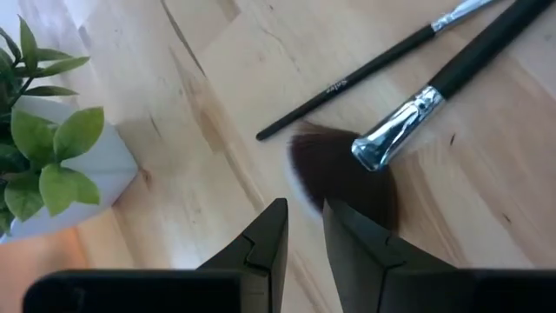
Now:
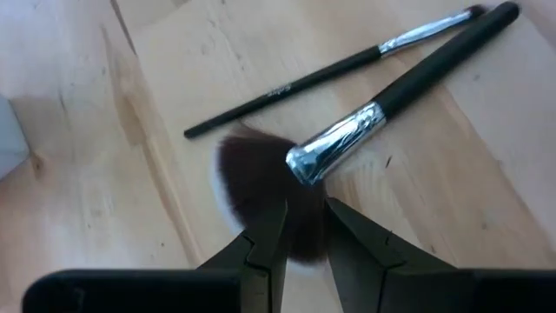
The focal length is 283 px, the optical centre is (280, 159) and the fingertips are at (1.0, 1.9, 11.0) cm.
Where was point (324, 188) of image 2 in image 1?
[391, 172]
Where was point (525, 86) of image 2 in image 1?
out of view
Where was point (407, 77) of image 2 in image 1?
[465, 54]
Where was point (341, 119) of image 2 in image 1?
[400, 106]
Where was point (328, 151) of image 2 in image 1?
[390, 138]
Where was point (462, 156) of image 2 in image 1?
[534, 123]
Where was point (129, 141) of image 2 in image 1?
[212, 148]
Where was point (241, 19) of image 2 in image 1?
[290, 22]
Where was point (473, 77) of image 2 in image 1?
[543, 38]
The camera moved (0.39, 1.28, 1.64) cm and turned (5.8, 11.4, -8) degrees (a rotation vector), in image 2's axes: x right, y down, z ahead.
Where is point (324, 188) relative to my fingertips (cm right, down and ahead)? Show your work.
Same point in image 1: (391, 172)
Lens distortion: small
With the camera's turn undone = (391, 172) rotated by (-5.8, -11.4, 8) degrees = (326, 210)
Parallax in y = 210 − 188 = 22 px
Pixels from centre = 210 − 159 = 51 px
Depth = (focal length × move down − pixels from centre × move ahead) / parallax = (283 × 1.28 − 51 × 1.64) / 22 = (362.24 − 83.64) / 22 = 278.6 / 22 = 12.7 cm
Right of the camera = (x − centre x) × depth / focal length = (324 − 280) × 12.7 / 283 = 2.0 cm
Down from the camera = (y − centre y) × depth / focal length = (188 − 159) × 12.7 / 283 = 1.3 cm
Offset = (right, down, depth) − fingertips = (2.0, 1.3, 12.7) − (1.0, 1.9, 11.0) = (1.0, -0.6, 1.7) cm
Between the fingers? no
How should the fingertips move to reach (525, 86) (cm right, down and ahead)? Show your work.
Same point in image 1: out of view, so can't triangulate
Estimated depth ≈ 11.7 cm
Right of the camera ≈ 10.3 cm
Down from the camera ≈ -3.0 cm
Offset = (right, down, depth) − fingertips = (10.3, -3.0, 11.7) − (1.0, 1.9, 11.0) = (9.3, -4.9, 0.7) cm
Between the fingers? no
